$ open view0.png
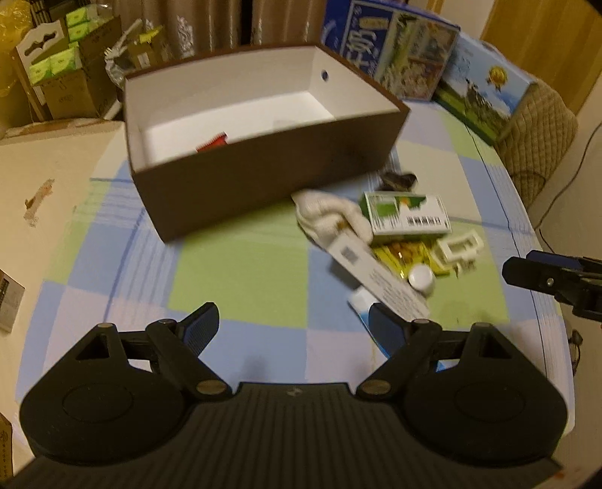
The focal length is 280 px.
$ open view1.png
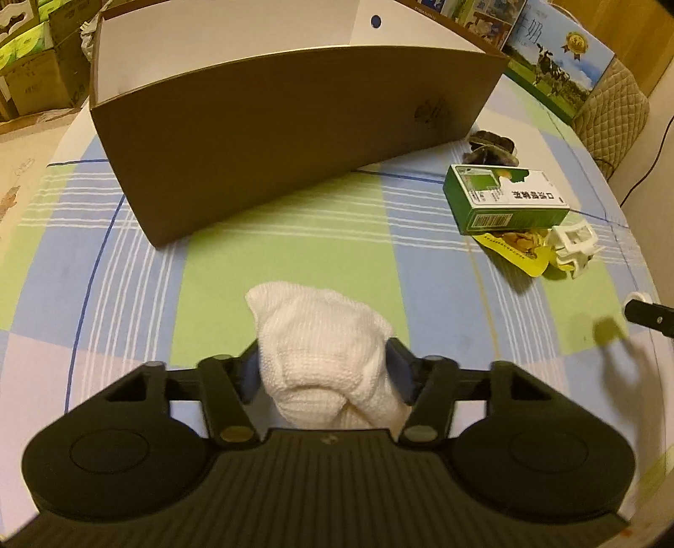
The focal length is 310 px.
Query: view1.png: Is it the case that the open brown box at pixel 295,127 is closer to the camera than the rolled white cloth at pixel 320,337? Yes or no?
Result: No
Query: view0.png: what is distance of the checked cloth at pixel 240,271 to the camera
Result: 30.7 centimetres
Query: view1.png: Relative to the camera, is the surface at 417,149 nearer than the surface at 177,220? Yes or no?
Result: No
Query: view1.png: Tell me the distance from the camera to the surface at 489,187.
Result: 23.4 centimetres
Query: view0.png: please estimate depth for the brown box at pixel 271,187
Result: 33.1 centimetres
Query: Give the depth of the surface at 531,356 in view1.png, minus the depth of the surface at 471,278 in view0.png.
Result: -13.2 centimetres
